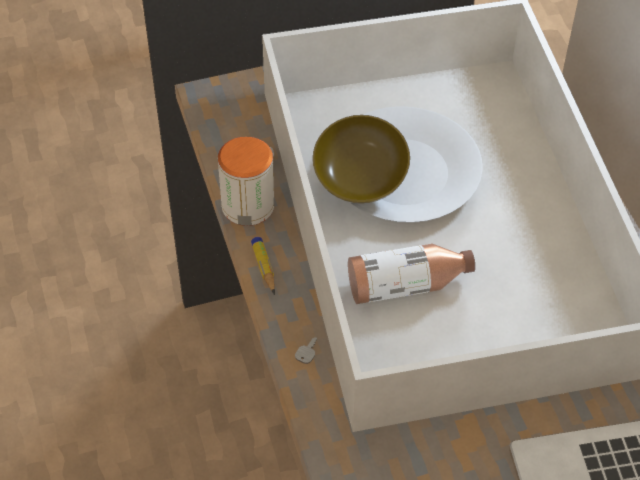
(1) How far is the can at x=246, y=180 from me, looking through this camera? In feet, please.
Solution: 5.6 ft
(2) Roughly how far is the can at x=246, y=180 from the key at x=306, y=352 in the actual scene? In feet, please.
Solution: 0.8 ft
(3) What depth does the camera see the surface at x=506, y=179 at? In feet, please.
Solution: 6.0 ft
(4) Which is further off, the bowl at x=361, y=158 or the surface at x=17, y=66?
Solution: the surface at x=17, y=66
(5) What is the Euclidean distance between the bottle at x=405, y=271 and the bowl at x=361, y=158? In feet, please.
Solution: 0.7 ft
(6) What distance separates the bottle at x=405, y=271 from the camera? In feet, please.
Solution: 5.4 ft
(7) distance camera the key at x=306, y=352
In feet, please.
Solution: 5.4 ft
